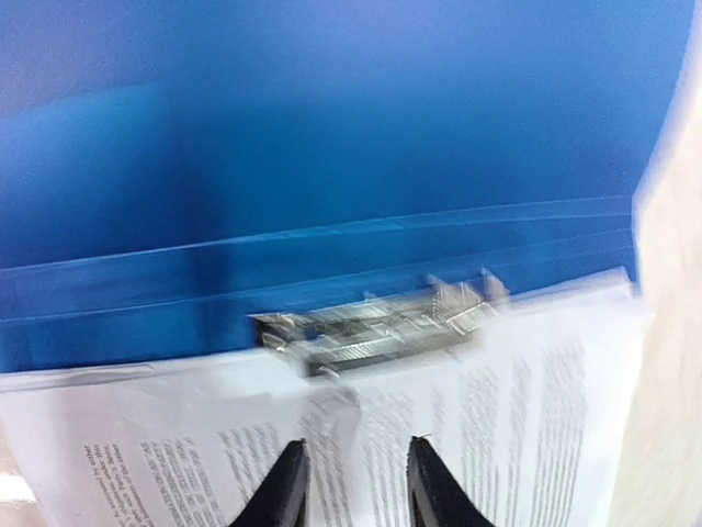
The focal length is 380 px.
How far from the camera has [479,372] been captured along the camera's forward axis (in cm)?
14.6

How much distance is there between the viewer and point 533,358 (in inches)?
6.00

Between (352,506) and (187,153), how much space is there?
154mm

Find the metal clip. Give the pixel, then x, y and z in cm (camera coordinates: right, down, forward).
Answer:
[373, 323], at (0.7, 2.2, 13.2)

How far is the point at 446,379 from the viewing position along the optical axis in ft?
0.465

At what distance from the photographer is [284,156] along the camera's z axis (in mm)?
119

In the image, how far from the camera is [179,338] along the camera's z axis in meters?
0.116

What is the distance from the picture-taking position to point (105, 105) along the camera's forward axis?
0.100m

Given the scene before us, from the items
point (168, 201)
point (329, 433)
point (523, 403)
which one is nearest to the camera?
point (168, 201)

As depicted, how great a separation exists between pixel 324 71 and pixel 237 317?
0.294 feet

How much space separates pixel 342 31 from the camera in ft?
0.387

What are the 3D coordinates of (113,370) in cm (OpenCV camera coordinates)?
(-8.4, 3.8, 10.9)

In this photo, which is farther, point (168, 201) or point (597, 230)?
point (597, 230)

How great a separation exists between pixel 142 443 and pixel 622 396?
26.0 centimetres

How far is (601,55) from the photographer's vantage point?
15.4cm

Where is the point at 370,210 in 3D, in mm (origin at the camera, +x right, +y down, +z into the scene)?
(6, -18, 129)

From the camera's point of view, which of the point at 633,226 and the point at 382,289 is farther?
the point at 633,226

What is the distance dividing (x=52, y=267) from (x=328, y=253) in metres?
0.100
